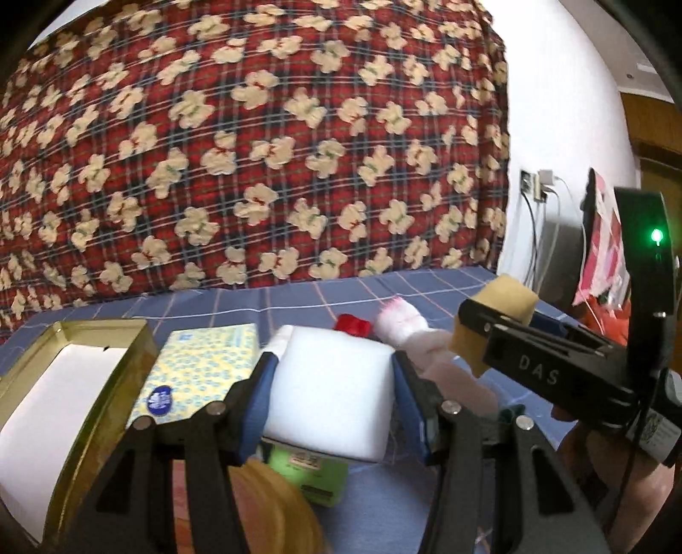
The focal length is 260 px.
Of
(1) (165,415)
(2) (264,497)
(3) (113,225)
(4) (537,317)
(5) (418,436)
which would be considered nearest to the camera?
(5) (418,436)

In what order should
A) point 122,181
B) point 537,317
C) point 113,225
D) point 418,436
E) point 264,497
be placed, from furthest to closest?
point 113,225
point 122,181
point 537,317
point 264,497
point 418,436

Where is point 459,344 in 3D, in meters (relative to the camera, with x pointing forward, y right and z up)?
(0.172, 0.092, -0.039)

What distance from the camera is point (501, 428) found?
0.065 m

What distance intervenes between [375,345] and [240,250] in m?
0.383

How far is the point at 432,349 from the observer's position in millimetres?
229

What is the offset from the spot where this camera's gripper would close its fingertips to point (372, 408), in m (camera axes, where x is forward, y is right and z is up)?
(-0.031, 0.016, -0.014)

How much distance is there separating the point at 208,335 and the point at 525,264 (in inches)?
35.38

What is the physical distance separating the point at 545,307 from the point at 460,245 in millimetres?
267

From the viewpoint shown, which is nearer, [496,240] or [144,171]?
[144,171]

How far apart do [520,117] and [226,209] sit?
34.02 inches

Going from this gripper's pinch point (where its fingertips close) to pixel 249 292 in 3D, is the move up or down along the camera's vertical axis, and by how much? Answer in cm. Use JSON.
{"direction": "up", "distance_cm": 3.3}

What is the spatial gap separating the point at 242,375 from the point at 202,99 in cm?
41.8

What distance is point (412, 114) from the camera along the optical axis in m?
0.431

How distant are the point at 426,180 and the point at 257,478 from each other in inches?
21.90

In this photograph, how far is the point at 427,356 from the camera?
22.9cm

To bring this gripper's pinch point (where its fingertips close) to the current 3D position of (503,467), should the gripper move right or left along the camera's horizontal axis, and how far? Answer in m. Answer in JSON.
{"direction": "right", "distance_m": 0.053}

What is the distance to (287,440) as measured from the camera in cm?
8.9

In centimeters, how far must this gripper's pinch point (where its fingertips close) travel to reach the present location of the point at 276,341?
13.3

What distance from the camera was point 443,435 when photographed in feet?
0.217

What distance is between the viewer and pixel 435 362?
22.1cm

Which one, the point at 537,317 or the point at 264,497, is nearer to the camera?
the point at 264,497

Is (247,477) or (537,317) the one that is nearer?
(247,477)

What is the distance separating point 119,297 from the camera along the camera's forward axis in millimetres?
387

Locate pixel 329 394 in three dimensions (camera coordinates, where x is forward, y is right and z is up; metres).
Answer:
(0.101, -0.002, -0.042)

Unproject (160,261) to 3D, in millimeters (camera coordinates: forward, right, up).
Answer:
(390, -310, 54)

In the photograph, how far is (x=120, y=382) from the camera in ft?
0.526
